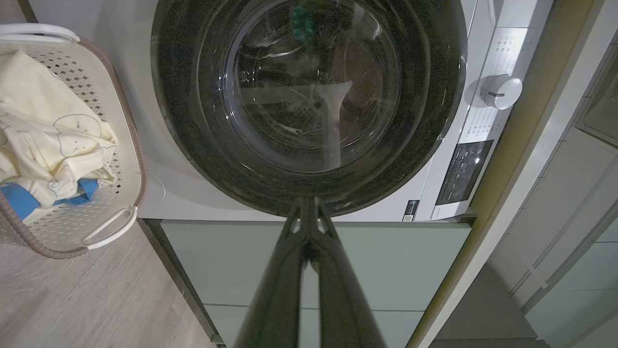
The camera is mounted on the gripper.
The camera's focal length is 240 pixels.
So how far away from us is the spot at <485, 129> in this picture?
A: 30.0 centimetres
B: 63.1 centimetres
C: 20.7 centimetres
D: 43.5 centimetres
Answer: D: 43.5 centimetres
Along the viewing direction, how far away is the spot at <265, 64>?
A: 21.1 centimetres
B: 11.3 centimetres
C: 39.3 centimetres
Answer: C: 39.3 centimetres
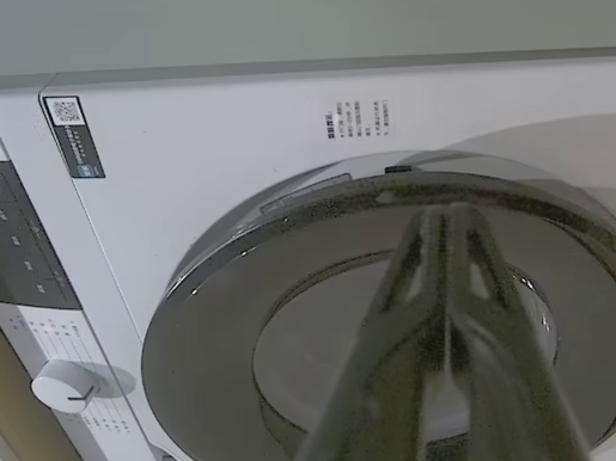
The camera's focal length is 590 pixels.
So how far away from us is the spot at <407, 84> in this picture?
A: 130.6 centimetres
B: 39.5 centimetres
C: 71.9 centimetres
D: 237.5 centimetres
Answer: B: 39.5 centimetres
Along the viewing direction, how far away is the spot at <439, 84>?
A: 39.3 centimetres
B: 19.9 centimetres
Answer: A: 39.3 centimetres
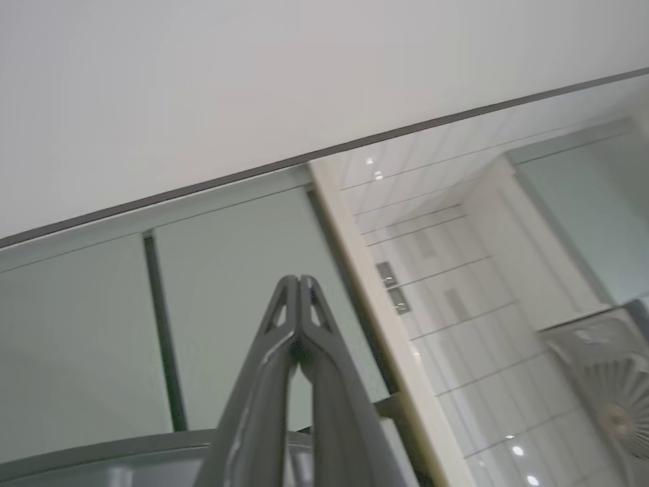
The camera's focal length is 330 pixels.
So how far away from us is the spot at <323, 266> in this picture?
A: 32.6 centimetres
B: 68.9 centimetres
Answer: B: 68.9 centimetres
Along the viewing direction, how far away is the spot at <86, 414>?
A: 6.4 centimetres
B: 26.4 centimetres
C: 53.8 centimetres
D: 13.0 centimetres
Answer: C: 53.8 centimetres
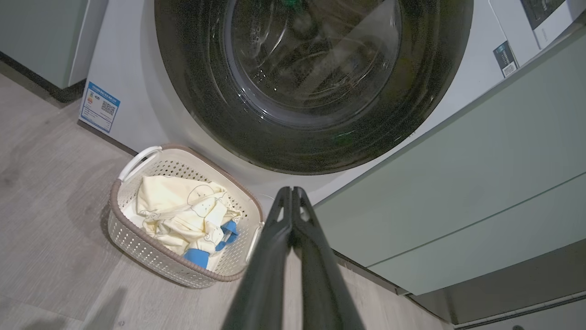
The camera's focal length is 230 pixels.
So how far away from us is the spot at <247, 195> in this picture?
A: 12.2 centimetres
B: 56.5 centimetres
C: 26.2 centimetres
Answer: B: 56.5 centimetres
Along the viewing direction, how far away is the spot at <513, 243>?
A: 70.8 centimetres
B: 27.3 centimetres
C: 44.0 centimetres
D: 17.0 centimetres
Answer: A: 70.8 centimetres
